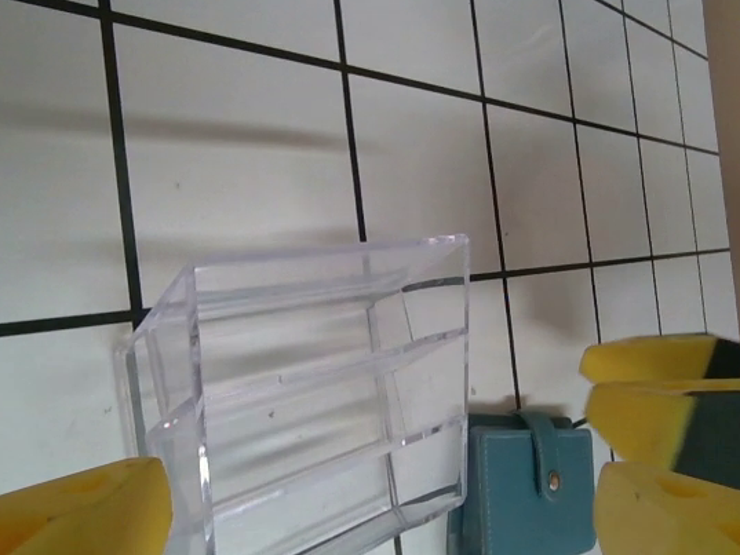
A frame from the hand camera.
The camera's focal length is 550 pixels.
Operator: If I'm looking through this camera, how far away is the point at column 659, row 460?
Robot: 17.6cm.
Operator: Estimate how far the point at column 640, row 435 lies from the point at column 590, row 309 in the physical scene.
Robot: 19.5cm.
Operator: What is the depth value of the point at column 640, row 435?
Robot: 18.3cm.
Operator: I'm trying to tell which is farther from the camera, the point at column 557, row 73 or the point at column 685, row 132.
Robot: The point at column 685, row 132.
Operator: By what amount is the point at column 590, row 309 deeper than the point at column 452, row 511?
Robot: 10.6cm.
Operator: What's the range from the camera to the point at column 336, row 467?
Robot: 22.0cm.
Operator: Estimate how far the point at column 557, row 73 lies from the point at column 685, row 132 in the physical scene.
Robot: 22.4cm.
